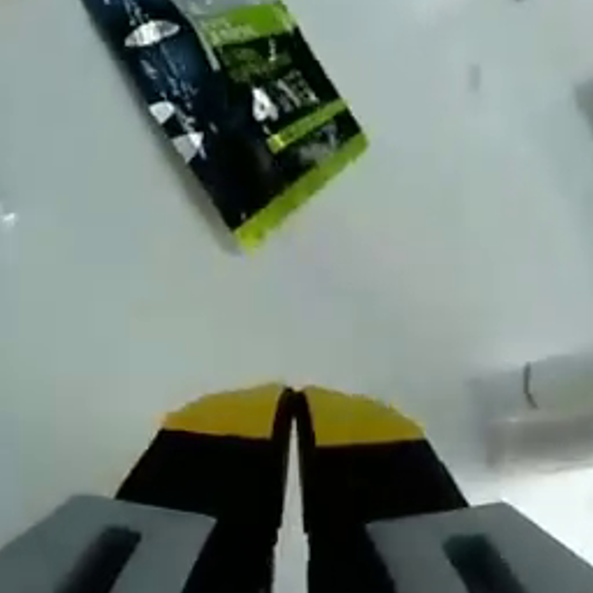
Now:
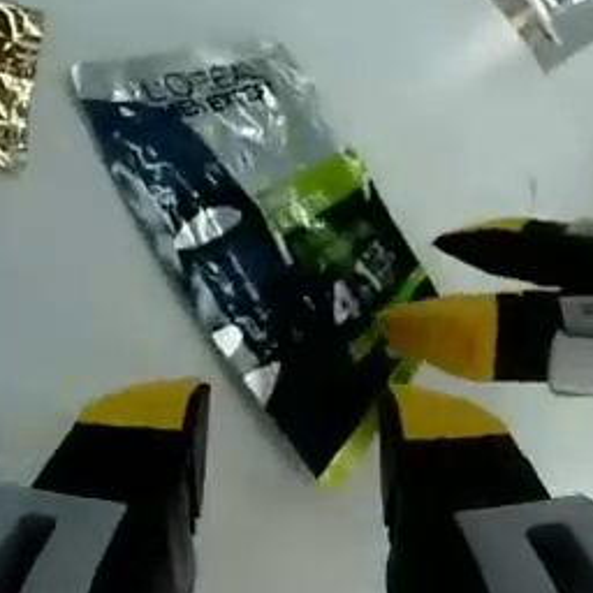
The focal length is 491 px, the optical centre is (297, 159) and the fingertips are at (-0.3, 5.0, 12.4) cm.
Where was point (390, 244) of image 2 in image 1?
[311, 76]
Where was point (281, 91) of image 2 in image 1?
out of view
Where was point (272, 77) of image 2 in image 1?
out of view
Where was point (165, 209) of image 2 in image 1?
[119, 18]
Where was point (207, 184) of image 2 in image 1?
[153, 6]
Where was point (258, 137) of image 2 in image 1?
out of view
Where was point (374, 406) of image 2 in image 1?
[287, 192]
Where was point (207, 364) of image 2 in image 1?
[144, 127]
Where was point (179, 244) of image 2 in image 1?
[128, 42]
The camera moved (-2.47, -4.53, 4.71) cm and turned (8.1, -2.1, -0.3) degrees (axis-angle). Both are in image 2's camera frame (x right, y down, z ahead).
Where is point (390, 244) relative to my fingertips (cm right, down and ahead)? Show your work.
Same point in image 1: (311, 76)
Lens distortion: small
Corrected for the turn = (311, 76) rotated by (-8.1, 2.1, 0.3) degrees = (329, 146)
Parallax in y = 146 − 244 = -98 px
Pixels from centre = 146 − 159 = -13 px
Depth = (focal length × move down − pixels from centre × move ahead) / parallax = (491 × (-4.53) − (-13) × 4.71) / (-98) = (-2224.23 − (-61.23)) / (-98) = -2163 / (-98) = 22.1 cm
Right of the camera = (x − centre x) × depth / focal length = (390 − 297) × 22.1 / 491 = 4.2 cm
Down from the camera = (y − centre y) × depth / focal length = (244 − 159) × 22.1 / 491 = 3.8 cm
From the fingertips = (right, down, depth) − fingertips = (4.2, 3.8, 22.1) − (-0.3, 5.0, 12.4) = (4.5, -1.2, 9.7) cm
Between the fingers? no
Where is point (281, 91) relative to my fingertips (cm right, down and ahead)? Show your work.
Same point in image 1: out of view, so can't triangulate
Depth by eye ≈ 21.5 cm
Right of the camera = (x − centre x) × depth / focal length = (281 − 297) × 21.5 / 491 = -0.7 cm
Down from the camera = (y − centre y) × depth / focal length = (91 − 159) × 21.5 / 491 = -3.0 cm
From the fingertips = (right, down, depth) − fingertips = (-0.7, -3.0, 21.5) − (-0.3, 5.0, 12.4) = (-0.4, -8.0, 9.1) cm
Between the fingers? no
